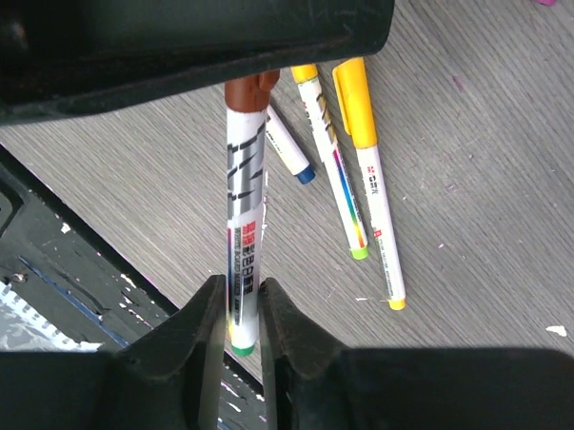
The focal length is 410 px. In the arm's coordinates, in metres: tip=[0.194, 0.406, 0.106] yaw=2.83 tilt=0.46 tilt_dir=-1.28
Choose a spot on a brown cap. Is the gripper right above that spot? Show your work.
Brown cap: at (248, 89)
Going straight down, the gripper lands at: (240, 283)
Gap right in the picture ≈ 0.010 m
Gap up in the picture ≈ 0.071 m
Picture right, in the arm's axes = (cos(yaw), sin(yaw)) = (cos(2.83), sin(2.83)) = (-0.952, 0.307)
Picture up, in the arm's axes = (-sin(yaw), cos(yaw)) = (-0.307, -0.952)
Move = gap right * picture right + gap up * picture up = 0.010 * (-0.952, 0.307) + 0.071 * (-0.307, -0.952) = (-0.031, -0.065) m
Target = tip + move = (0.194, 0.406) + (-0.031, -0.065) = (0.163, 0.341) m
Distance to move = sqrt((-0.031)^2 + (-0.065)^2) = 0.072 m
Lined up (within 0.02 m)? 0.072 >= 0.02, so no
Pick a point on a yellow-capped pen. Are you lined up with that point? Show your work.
Yellow-capped pen: at (349, 71)
Going straight down, the gripper lands at: (240, 283)
Gap right in the picture ≈ 0.027 m
Gap up in the picture ≈ 0.063 m
Picture right, in the arm's axes = (cos(yaw), sin(yaw)) = (cos(2.83), sin(2.83)) = (-0.952, 0.307)
Picture up, in the arm's axes = (-sin(yaw), cos(yaw)) = (-0.307, -0.952)
Move = gap right * picture right + gap up * picture up = 0.027 * (-0.952, 0.307) + 0.063 * (-0.307, -0.952) = (-0.045, -0.052) m
Target = tip + move = (0.194, 0.406) + (-0.045, -0.052) = (0.149, 0.354) m
Distance to move = sqrt((-0.045)^2 + (-0.052)^2) = 0.069 m
Lined up (within 0.02 m)? 0.069 >= 0.02, so no
